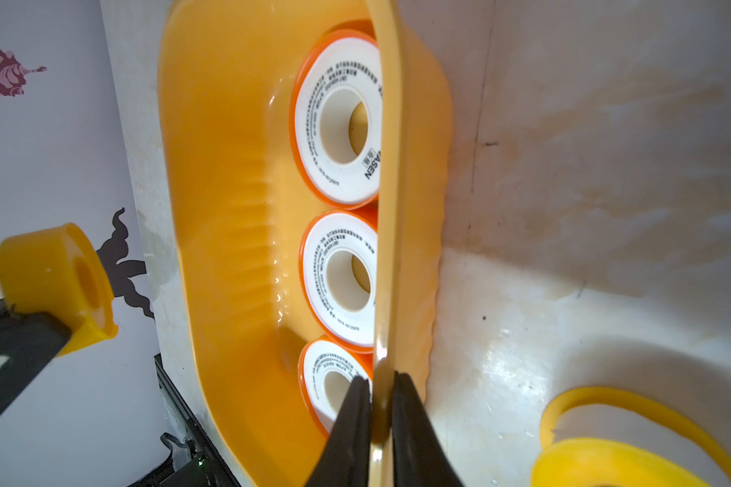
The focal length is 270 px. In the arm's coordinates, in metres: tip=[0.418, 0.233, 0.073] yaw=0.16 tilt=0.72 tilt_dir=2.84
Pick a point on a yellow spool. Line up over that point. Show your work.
Yellow spool: at (63, 281)
Where the gripper would land: (421, 356)
Gap right in the image ≈ -0.123 m
Gap up in the image ≈ 0.027 m
Image right, in the arm's axes = (cos(yaw), sin(yaw)) = (cos(0.16), sin(0.16)) = (0.987, 0.159)
Image up, in the arm's axes = (-sin(yaw), cos(yaw)) = (-0.159, 0.987)
Move = gap right × image right + gap up × image up = -0.123 × (0.987, 0.159) + 0.027 × (-0.159, 0.987) = (-0.126, 0.007) m
Target = tip + move = (0.418, 0.233) + (-0.126, 0.007) = (0.292, 0.240) m
Length of the move = √((-0.126)² + 0.007²) = 0.126 m
Lined up already (within 0.02 m)? 0.126 ≥ 0.02, so no
